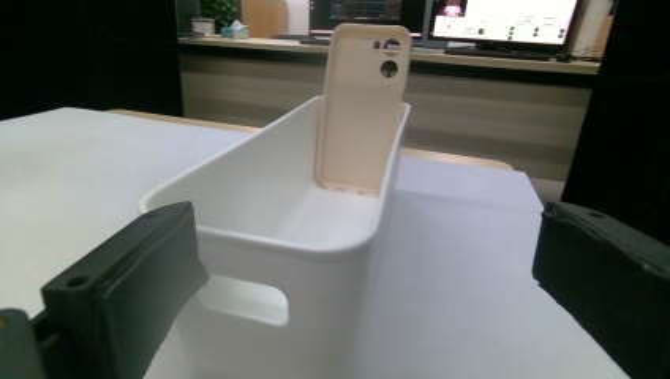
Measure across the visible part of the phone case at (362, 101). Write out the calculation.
Real size ≈ 16.9 cm
Edge pixels: (350, 190), (373, 26)
Size in pixels = √((373 − 350)² + (190 − 26)²) = 166 px
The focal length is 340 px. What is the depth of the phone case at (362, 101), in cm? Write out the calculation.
Depth = focal length × real size ÷ size in pixels = 340 × 16.9 ÷ 166 = 34.6 cm
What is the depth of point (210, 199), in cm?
18.9
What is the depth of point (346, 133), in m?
0.364
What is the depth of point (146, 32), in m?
1.323
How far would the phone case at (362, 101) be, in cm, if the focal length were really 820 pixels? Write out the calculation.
Depth = focal length × real size ÷ size in pixels = 820 × 16.9 ÷ 166 = 83.5 cm
